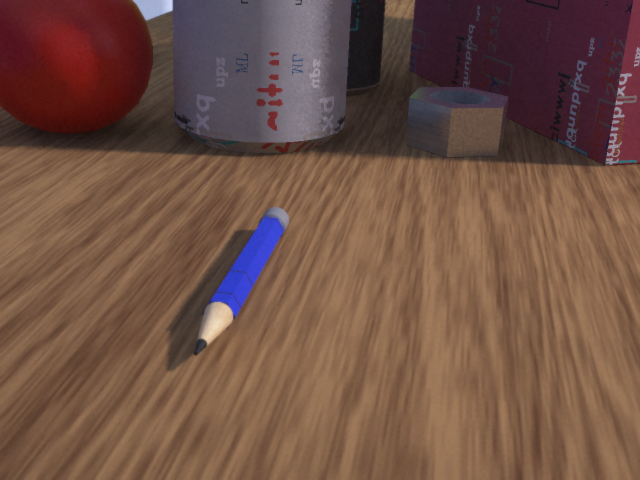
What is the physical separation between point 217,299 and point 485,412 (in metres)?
0.068

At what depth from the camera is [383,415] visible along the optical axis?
0.183 m

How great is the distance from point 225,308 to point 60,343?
3.8cm

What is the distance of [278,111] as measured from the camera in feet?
1.129

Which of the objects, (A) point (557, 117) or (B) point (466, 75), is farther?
(B) point (466, 75)

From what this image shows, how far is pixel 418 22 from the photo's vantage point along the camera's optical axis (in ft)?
1.675

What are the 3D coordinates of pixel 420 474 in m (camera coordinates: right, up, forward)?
(0.019, -0.043, 0.166)

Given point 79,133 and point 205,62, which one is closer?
point 205,62

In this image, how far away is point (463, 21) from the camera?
461 mm

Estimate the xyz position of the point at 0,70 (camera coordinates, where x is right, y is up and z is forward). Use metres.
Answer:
(-0.120, 0.064, 0.337)

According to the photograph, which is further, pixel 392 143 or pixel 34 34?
pixel 392 143

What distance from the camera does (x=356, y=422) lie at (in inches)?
7.11

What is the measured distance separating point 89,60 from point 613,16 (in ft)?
0.662

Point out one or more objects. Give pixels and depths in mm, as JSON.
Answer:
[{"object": "nut", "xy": [456, 121], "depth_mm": 357}]

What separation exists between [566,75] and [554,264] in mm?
145

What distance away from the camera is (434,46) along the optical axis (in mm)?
494

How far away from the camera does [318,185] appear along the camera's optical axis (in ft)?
1.053

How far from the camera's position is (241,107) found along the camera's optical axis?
1.125 feet
